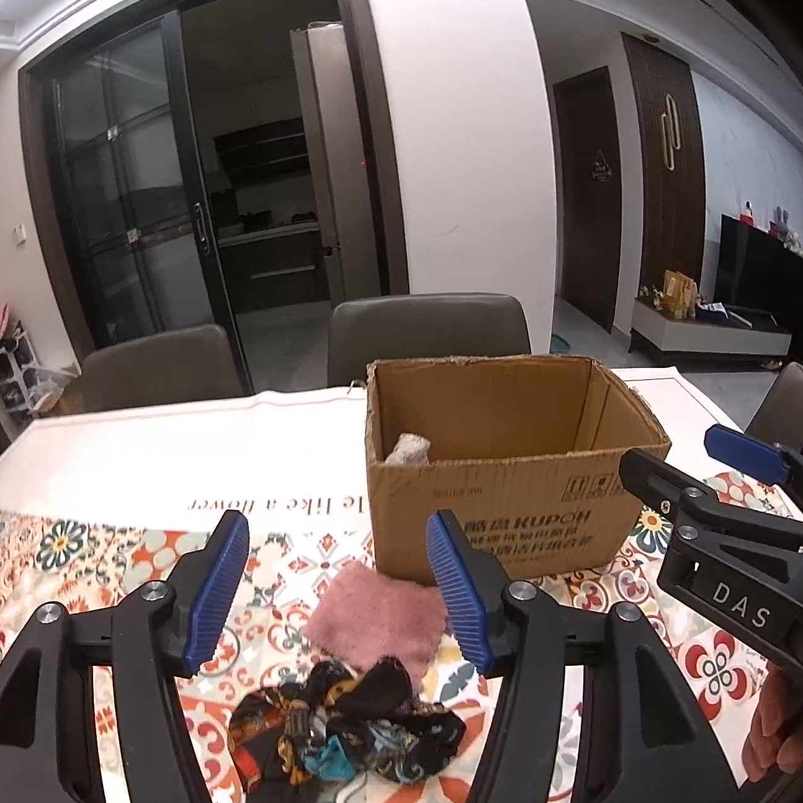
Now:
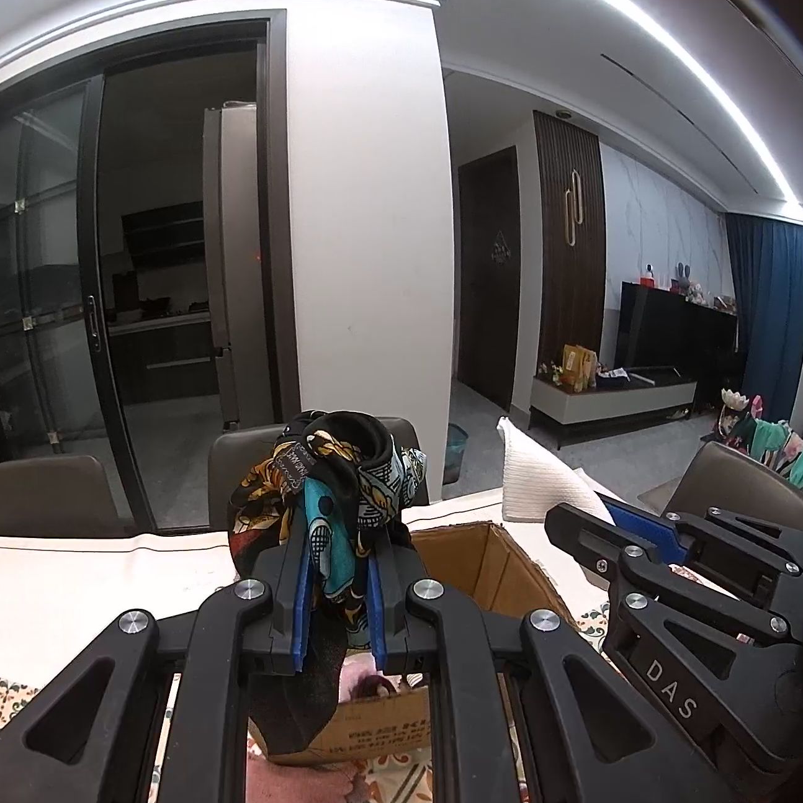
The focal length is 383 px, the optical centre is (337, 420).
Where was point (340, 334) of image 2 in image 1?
[448, 233]
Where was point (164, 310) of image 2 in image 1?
[266, 223]
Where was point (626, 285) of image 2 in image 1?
[725, 219]
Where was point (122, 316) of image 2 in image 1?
[223, 231]
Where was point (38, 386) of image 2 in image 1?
[146, 294]
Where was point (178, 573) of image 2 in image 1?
[299, 423]
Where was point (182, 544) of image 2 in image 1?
[303, 398]
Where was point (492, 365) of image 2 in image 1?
[595, 284]
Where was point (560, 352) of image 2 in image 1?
[661, 277]
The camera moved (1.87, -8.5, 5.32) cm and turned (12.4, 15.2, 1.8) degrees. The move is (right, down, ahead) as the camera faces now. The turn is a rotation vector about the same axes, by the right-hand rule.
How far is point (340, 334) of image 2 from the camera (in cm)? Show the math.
Same point in image 1: (448, 233)
Lens distortion: too large to triangulate
Estimated depth ~ 130.4 cm
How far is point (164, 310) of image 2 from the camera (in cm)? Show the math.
Same point in image 1: (266, 223)
Lens distortion: too large to triangulate
Estimated depth ~ 312.6 cm
